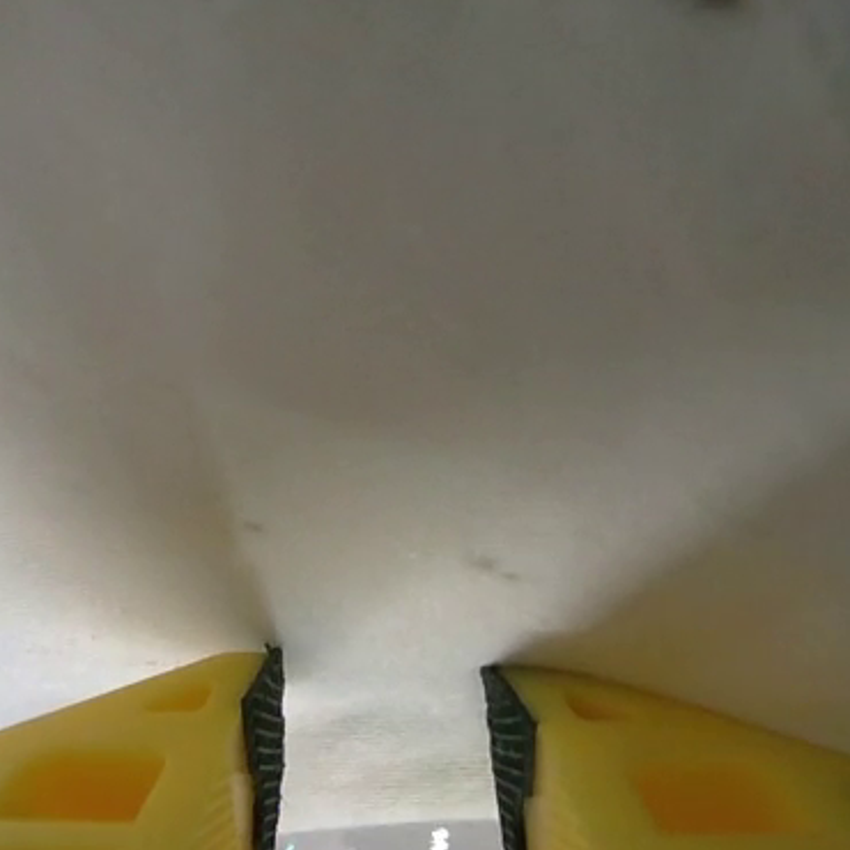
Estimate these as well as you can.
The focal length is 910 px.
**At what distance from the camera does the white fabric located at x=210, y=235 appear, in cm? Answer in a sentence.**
Judging by eye, the white fabric located at x=210, y=235 is 6.1 centimetres from the camera.

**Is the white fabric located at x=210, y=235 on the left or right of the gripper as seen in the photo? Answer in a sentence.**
From the hand's current position, the white fabric located at x=210, y=235 is to the left.

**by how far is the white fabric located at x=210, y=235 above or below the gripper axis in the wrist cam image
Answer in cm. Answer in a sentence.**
Looking through the wrist camera, the vertical separation between the gripper's forward line and the white fabric located at x=210, y=235 is 5.3 centimetres up.

